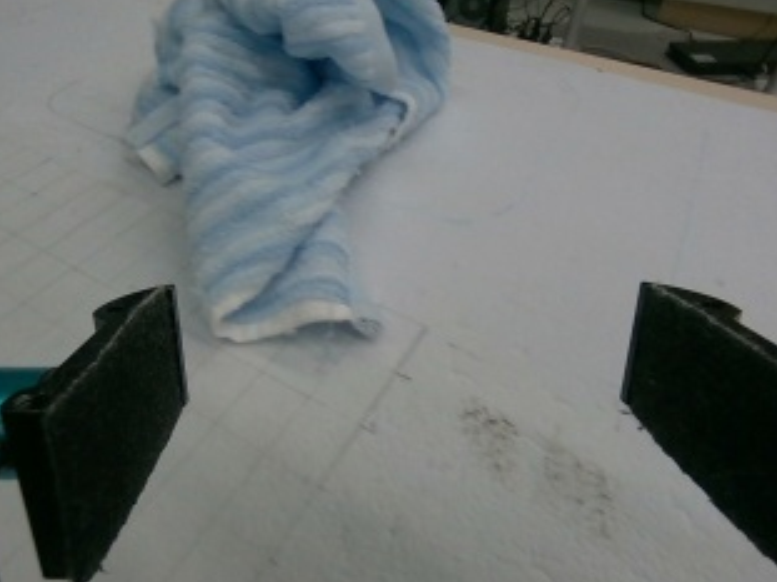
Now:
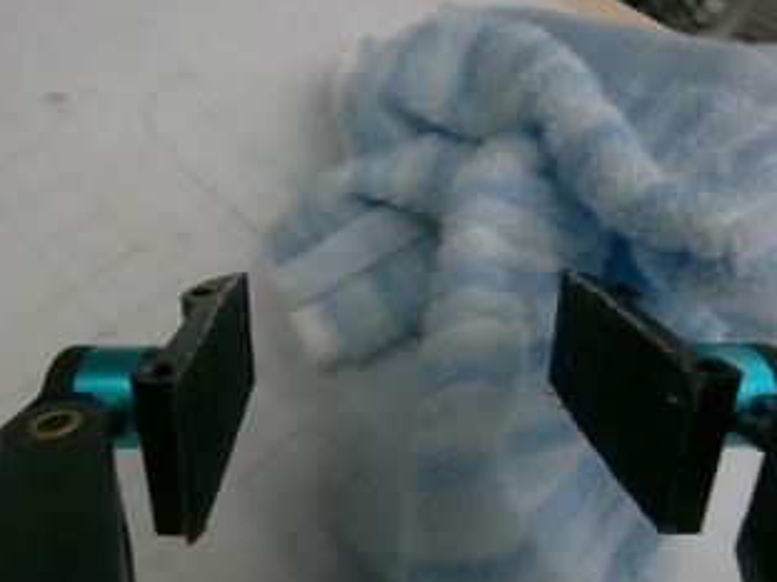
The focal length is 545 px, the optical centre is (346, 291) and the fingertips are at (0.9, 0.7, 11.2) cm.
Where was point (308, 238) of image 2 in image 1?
[141, 115]
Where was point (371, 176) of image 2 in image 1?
[168, 74]
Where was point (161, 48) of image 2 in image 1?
[55, 74]
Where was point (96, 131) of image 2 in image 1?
[16, 116]
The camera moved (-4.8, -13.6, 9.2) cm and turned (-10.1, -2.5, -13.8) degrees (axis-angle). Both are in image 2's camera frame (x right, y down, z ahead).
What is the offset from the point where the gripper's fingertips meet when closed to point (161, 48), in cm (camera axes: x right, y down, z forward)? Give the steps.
In image 1: (55, 74)
Lens distortion: small
Without the rotation = (55, 74) rotated by (10.1, 2.5, 13.8) degrees = (133, -109)
Parallax in y = -109 − 48 = -157 px
Pixels from centre = -109 − 291 = -400 px
Depth = (focal length × move down − pixels from centre × move ahead) / parallax = (545 × (-13.6) − (-400) × 9.2) / (-157) = (-7412 − (-3680)) / (-157) = -3732 / (-157) = 23.8 cm
Right of the camera = (x − centre x) × depth / focal length = (161 − 346) × 23.8 / 545 = -8.1 cm
Down from the camera = (y − centre y) × depth / focal length = (48 − 291) × 23.8 / 545 = -10.6 cm
Offset = (right, down, depth) − fingertips = (-8.1, -10.6, 23.8) − (0.9, 0.7, 11.2) = (-9.0, -11.3, 12.6) cm
Would the fingertips close on that exact spot? no
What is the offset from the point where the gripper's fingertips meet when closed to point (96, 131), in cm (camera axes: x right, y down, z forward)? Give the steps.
In image 1: (16, 116)
Lens distortion: small
Without the rotation = (16, 116) rotated by (10.1, 2.5, 13.8) degrees = (86, -69)
Parallax in y = -69 − 131 = -200 px
Pixels from centre = -69 − 291 = -360 px
Depth = (focal length × move down − pixels from centre × move ahead) / parallax = (545 × (-13.6) − (-360) × 9.2) / (-200) = (-7412 − (-3312)) / (-200) = -4100 / (-200) = 20.5 cm
Right of the camera = (x − centre x) × depth / focal length = (96 − 346) × 20.5 / 545 = -9.4 cm
Down from the camera = (y − centre y) × depth / focal length = (131 − 291) × 20.5 / 545 = -6.0 cm
Offset = (right, down, depth) − fingertips = (-9.4, -6.0, 20.5) − (0.9, 0.7, 11.2) = (-10.3, -6.7, 9.3) cm
Would the fingertips close on that exact spot? no
